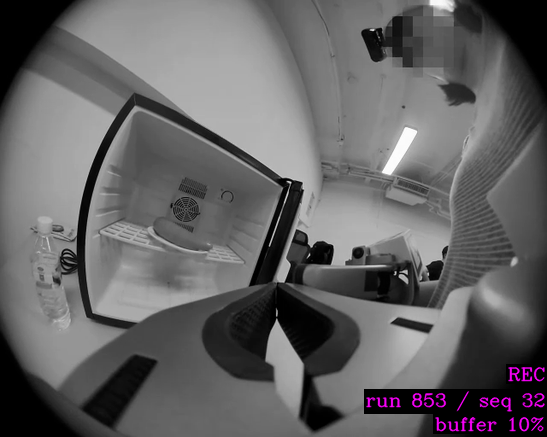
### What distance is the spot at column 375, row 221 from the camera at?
8.8 feet, roughly.

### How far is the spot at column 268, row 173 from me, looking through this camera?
Its depth is about 1.0 feet.

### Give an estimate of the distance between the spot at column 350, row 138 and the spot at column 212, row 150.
About 9.3 feet.

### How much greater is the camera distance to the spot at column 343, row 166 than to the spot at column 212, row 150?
Looks like 8.8 feet.

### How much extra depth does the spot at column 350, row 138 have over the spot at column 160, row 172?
5.7 feet farther.

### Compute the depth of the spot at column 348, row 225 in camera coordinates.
It's about 9.7 feet away.

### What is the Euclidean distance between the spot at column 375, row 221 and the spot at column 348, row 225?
Somewhere around 2.3 feet.

